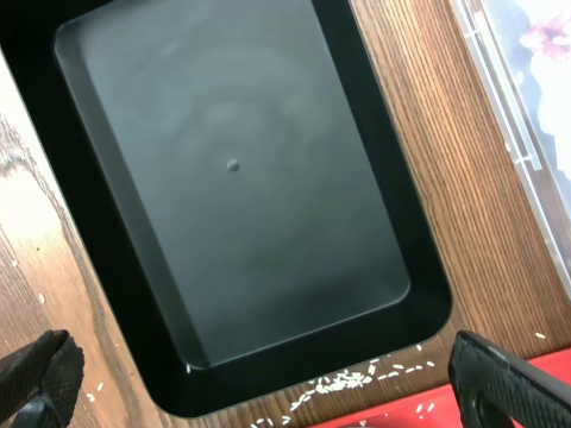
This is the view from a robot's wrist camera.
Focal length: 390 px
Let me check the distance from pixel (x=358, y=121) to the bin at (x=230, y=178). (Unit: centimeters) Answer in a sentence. The real-world distance between pixel (x=358, y=121) and the bin at (x=230, y=178) is approximately 9.0 centimeters.
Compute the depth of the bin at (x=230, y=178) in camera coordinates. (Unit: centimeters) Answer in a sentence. Measured from the camera, the bin at (x=230, y=178) is 25.3 centimeters away.
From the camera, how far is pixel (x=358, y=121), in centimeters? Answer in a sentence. Measured from the camera, pixel (x=358, y=121) is 24.8 centimeters away.
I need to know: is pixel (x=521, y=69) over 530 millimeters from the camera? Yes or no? No.
